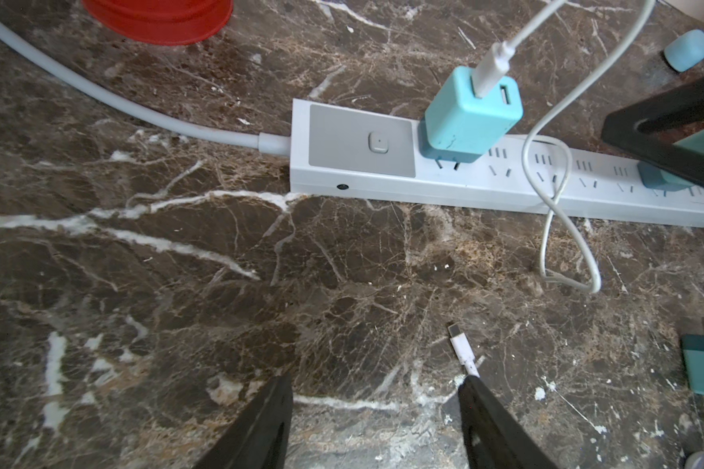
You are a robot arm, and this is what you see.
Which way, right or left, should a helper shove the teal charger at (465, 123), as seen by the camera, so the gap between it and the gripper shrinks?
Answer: Left
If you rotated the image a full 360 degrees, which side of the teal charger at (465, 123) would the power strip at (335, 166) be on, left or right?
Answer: Left
